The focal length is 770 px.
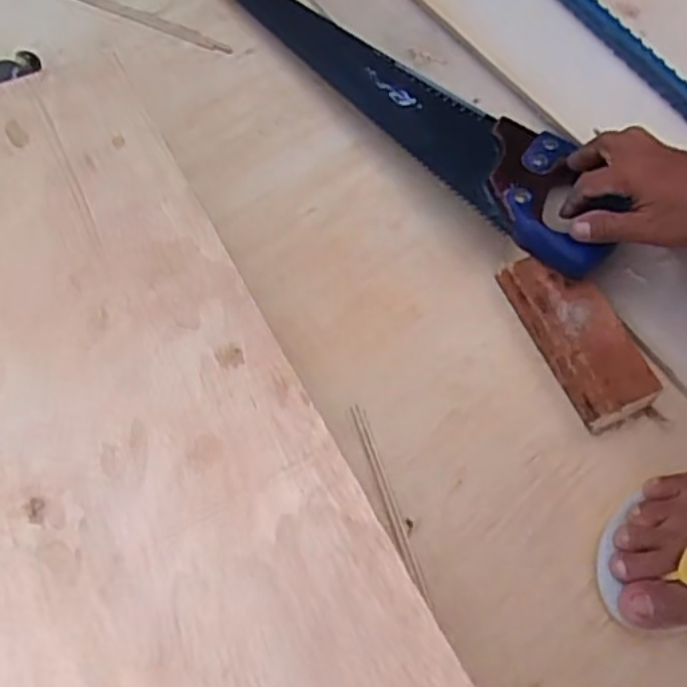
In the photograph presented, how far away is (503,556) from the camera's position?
1.828 ft

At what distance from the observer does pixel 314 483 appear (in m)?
0.454

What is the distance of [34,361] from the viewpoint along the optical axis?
47.7cm

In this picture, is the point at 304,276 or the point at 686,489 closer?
the point at 686,489

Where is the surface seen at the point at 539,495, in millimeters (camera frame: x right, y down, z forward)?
(148, 115, 576)

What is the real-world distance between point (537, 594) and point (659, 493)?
0.117 meters

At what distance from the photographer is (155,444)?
18.22 inches

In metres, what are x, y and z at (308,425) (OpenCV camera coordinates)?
(-0.021, 0.050, 0.470)

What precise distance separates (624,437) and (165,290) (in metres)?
0.370

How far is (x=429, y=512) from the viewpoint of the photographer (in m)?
0.571

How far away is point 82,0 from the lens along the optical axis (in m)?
0.774

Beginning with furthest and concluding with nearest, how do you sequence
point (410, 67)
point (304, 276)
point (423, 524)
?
point (410, 67)
point (304, 276)
point (423, 524)

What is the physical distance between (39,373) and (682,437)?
0.478 metres

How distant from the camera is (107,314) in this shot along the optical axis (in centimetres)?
49.4

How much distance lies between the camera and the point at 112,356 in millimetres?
483

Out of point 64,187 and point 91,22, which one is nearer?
point 64,187

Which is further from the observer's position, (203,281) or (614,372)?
(614,372)

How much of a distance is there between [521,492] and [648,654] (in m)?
0.138

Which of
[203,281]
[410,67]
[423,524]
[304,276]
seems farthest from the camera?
[410,67]

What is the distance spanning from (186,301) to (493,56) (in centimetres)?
45.3

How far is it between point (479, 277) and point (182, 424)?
1.012 ft

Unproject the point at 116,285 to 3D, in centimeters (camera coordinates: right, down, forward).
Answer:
(-14.6, -3.8, 50.2)

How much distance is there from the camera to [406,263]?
66.3 centimetres
